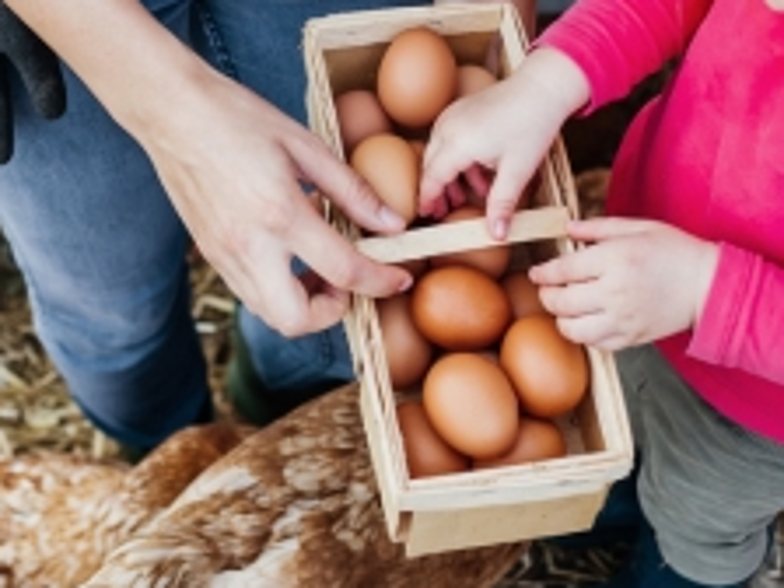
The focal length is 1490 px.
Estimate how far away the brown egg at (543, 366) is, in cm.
113.5
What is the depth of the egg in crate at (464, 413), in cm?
112.4
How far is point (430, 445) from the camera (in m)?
1.13
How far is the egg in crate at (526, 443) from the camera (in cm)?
114.4
